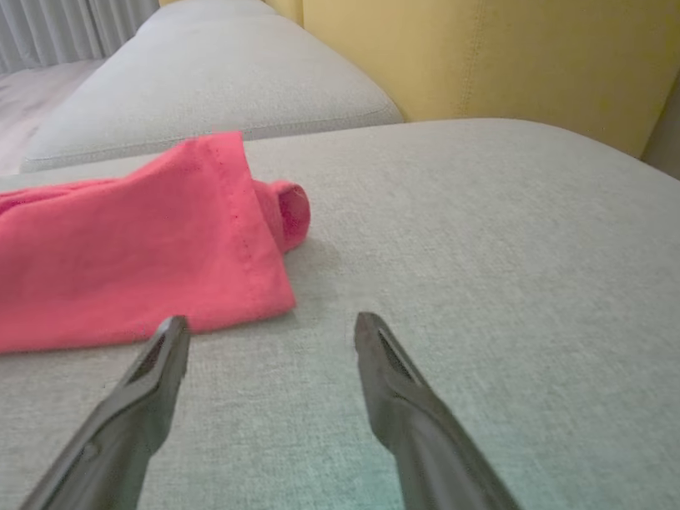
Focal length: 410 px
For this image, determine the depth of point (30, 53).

287.6 centimetres.

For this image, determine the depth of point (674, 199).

29.8 centimetres.

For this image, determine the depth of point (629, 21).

51.8 centimetres.

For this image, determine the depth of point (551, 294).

20.5 centimetres.

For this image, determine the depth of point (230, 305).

16.8 centimetres.

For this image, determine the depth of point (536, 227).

25.3 centimetres.

